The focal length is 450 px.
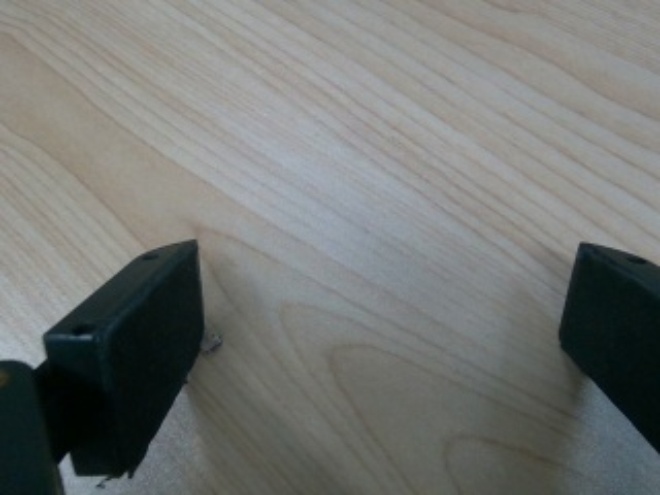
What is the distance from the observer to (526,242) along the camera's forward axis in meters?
0.111

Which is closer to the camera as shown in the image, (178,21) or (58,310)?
(58,310)

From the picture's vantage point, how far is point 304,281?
0.107 m

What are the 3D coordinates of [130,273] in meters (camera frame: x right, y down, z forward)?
(-0.033, 0.004, 0.076)

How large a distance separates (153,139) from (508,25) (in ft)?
0.395

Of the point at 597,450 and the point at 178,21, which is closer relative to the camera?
the point at 597,450

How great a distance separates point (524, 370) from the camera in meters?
0.096

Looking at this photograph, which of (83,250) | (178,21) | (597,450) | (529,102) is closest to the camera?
(597,450)

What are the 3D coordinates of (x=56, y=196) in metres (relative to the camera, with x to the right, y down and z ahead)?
(-0.073, -0.013, 0.120)

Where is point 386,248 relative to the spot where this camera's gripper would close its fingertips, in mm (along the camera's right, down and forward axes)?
(3, -6, -1)

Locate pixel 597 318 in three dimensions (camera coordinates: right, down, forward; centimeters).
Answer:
(4.8, 1.3, 7.9)

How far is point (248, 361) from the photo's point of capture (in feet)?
0.323

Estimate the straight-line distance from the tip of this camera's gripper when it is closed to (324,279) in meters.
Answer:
0.013

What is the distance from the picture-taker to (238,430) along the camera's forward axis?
0.302 feet

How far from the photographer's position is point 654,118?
5.07 inches

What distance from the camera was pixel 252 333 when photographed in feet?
0.333

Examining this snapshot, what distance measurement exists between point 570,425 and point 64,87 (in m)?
0.165

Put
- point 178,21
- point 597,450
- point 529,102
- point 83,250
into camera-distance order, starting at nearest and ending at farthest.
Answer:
point 597,450, point 83,250, point 529,102, point 178,21

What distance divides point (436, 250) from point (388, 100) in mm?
52

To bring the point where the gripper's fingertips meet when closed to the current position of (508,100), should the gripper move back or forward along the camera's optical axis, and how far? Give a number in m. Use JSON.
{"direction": "forward", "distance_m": 0.021}

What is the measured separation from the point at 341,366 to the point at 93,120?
10.2cm

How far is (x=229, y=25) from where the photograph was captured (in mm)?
151

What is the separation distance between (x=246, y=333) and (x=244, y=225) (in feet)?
0.093

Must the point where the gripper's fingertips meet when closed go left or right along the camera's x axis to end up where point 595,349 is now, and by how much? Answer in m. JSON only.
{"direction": "right", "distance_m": 0.037}

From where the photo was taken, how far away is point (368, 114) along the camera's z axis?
0.431 feet

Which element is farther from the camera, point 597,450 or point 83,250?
point 83,250

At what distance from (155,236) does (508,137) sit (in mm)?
100
